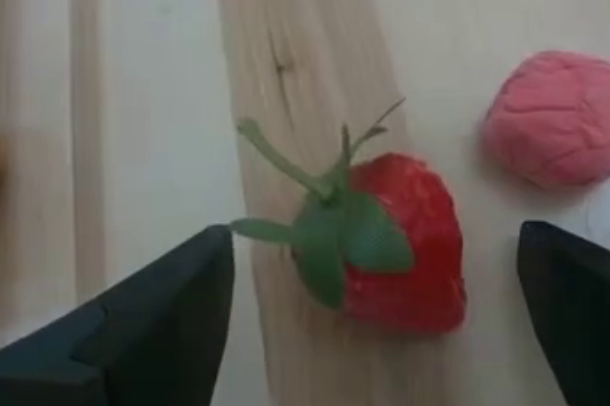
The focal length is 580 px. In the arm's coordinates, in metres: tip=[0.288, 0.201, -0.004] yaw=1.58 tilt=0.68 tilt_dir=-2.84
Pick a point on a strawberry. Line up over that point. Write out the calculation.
Strawberry: pixel (375, 236)
Where the gripper would land: (379, 243)
Offset right in the image ≈ 0.002 m
Offset up in the image ≈ -0.001 m
Image right, in the arm's axes = (cos(yaw), sin(yaw)) = (cos(1.58), sin(1.58)) = (-0.009, 1.000)
Image up, in the arm's axes = (-sin(yaw), cos(yaw)) = (-1.000, -0.009)
Move = offset right × image right + offset up × image up = 0.002 × (-0.009, 1.000) + (-0.001) × (-1.000, -0.009) = (0.001, 0.002) m
Target = tip + move = (0.288, 0.201) + (0.001, 0.002) = (0.289, 0.203) m
Length of the move = √(0.001² + 0.002²) = 0.002 m
Lined up to begin with (within 0.02 m)? 0.002 < 0.02, so yes
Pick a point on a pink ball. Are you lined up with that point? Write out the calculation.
Pink ball: pixel (563, 121)
Where the gripper would land: (379, 243)
Offset right in the image ≈ 0.034 m
Offset up in the image ≈ 0.020 m
Image right, in the arm's axes = (cos(yaw), sin(yaw)) = (cos(1.58), sin(1.58)) = (-0.009, 1.000)
Image up, in the arm's axes = (-sin(yaw), cos(yaw)) = (-1.000, -0.009)
Move = offset right × image right + offset up × image up = 0.034 × (-0.009, 1.000) + 0.020 × (-1.000, -0.009) = (-0.020, 0.034) m
Target = tip + move = (0.288, 0.201) + (-0.020, 0.034) = (0.268, 0.235) m
Length of the move = √((-0.020)² + 0.034²) = 0.039 m
Lined up (within 0.02 m)? 0.039 ≥ 0.02, so no
